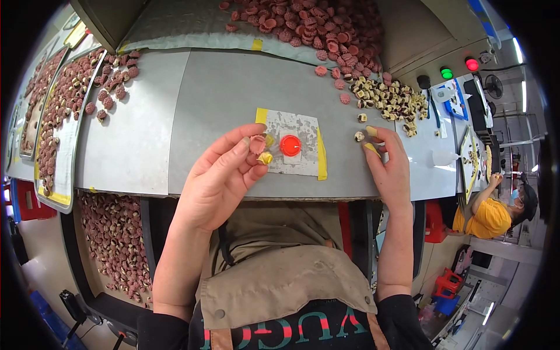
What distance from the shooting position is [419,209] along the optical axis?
2.090 feet

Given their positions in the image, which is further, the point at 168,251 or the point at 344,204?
the point at 344,204

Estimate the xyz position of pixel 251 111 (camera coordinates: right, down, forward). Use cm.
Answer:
(-3.7, -9.8, 23.9)

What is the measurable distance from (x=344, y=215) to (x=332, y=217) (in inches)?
10.02

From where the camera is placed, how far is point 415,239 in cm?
66.5

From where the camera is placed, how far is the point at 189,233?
7.40 inches

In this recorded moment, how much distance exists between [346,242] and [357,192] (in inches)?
18.09

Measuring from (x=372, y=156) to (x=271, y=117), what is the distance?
169mm

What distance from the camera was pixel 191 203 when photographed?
17.1cm

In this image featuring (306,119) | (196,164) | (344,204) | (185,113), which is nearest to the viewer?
(196,164)

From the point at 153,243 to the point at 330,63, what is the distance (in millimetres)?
476

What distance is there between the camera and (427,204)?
59.7 cm

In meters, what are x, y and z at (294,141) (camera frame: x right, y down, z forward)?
(0.023, -0.054, 0.247)

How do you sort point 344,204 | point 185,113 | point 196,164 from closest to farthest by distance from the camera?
point 196,164
point 185,113
point 344,204

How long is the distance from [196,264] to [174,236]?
0.06 metres

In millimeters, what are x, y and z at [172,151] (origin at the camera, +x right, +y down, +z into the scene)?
(-146, -40, 216)

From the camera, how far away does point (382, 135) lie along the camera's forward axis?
9.57 inches

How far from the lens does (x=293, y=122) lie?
0.827ft

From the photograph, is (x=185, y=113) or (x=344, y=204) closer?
(x=185, y=113)

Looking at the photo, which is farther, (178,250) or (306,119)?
(306,119)

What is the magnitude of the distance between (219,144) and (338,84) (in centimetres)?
22.3

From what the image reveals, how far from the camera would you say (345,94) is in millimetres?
267

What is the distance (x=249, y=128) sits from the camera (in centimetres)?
17.6
